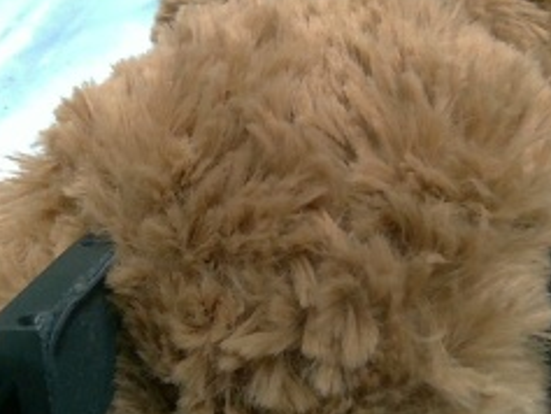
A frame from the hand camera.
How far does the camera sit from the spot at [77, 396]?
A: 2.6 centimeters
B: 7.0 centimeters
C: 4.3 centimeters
B
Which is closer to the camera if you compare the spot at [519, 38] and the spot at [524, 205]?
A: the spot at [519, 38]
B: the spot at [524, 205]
B
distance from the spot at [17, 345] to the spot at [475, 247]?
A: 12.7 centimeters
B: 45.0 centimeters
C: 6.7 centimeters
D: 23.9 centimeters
C
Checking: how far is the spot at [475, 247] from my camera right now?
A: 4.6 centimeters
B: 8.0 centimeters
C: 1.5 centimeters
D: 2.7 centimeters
B
